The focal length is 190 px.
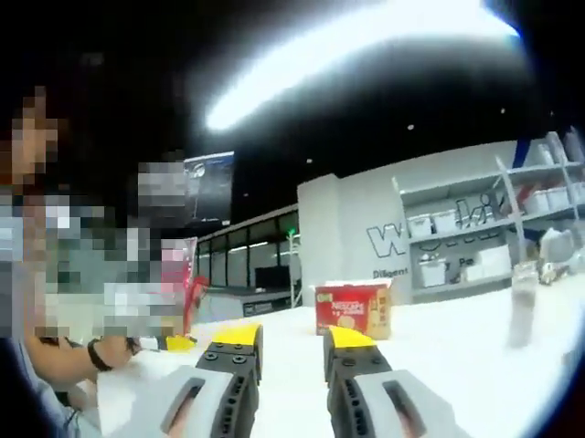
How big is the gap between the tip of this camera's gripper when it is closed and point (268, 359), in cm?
38.1

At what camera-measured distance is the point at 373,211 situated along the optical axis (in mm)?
2744

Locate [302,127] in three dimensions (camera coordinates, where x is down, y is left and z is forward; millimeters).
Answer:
(-1298, -105, 2075)

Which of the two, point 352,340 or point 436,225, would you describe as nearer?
point 352,340

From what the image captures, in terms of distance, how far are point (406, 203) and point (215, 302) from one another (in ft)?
9.154

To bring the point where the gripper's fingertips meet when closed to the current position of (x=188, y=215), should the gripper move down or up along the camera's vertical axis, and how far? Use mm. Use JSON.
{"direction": "up", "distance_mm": 138}

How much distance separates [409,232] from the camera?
1911mm

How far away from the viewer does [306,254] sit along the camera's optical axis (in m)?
3.075

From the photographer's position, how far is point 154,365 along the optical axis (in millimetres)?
264

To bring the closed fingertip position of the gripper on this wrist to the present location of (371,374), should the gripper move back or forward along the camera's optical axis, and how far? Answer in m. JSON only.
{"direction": "back", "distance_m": 0.075}

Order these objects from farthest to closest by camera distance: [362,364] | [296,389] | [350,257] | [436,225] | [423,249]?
[350,257]
[423,249]
[436,225]
[296,389]
[362,364]

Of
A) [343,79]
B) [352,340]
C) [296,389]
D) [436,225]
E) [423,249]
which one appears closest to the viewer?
[352,340]

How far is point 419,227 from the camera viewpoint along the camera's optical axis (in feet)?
6.007

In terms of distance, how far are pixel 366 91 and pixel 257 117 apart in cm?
123.3

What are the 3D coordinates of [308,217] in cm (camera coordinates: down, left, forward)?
(-28.1, -24.8, 316.3)

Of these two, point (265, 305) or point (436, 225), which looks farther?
point (265, 305)

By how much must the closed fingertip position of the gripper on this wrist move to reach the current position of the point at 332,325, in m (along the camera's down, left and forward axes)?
(0.238, -0.114, 0.442)

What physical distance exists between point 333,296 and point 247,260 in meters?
4.319

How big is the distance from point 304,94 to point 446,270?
271.4 cm

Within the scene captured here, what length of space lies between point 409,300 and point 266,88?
3.014m

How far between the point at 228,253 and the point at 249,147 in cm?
346.4

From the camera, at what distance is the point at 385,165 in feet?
8.941

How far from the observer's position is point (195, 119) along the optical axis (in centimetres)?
174.4

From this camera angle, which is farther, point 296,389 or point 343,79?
point 343,79

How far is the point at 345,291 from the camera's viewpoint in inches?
21.95

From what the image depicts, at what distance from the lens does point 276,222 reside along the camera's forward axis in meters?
4.406

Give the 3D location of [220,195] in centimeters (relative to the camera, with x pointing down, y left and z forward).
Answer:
(-16.7, 31.0, 77.6)
